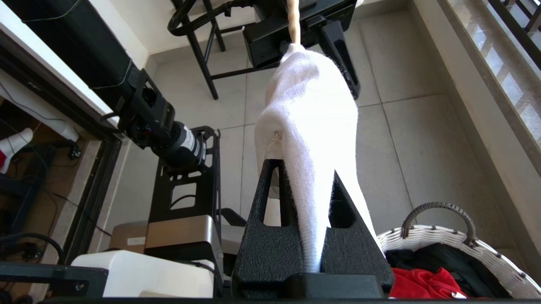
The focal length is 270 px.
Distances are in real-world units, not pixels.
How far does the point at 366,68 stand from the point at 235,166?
0.762 m

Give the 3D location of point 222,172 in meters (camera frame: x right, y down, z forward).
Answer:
(-0.218, 0.087, 1.185)

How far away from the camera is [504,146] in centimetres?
77.8

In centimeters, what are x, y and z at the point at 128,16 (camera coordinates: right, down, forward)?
(-77.3, -73.2, 145.9)

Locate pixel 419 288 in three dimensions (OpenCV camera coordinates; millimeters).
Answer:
(279, 257, 516)

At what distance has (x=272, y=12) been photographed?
25.2 centimetres

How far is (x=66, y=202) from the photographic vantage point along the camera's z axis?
123.4 centimetres

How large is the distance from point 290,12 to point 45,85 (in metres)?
1.303

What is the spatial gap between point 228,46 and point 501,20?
1.249m

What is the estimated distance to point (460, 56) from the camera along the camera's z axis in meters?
0.955

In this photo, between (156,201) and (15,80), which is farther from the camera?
(15,80)

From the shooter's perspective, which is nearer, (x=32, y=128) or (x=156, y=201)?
(x=156, y=201)

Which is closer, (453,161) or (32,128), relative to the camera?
(453,161)

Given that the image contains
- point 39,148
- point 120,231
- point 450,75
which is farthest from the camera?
point 39,148

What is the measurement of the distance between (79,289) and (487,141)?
3.530ft

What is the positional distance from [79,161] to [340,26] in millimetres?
1512

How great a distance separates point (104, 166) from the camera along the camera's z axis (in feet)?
4.315

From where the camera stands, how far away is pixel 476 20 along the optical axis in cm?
91.3

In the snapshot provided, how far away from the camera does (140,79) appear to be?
43.2 centimetres

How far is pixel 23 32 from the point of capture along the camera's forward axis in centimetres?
99.1

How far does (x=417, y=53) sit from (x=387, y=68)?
156mm

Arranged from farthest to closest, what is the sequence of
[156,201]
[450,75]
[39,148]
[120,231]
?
[39,148]
[450,75]
[120,231]
[156,201]

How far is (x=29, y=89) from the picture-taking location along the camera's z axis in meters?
1.149
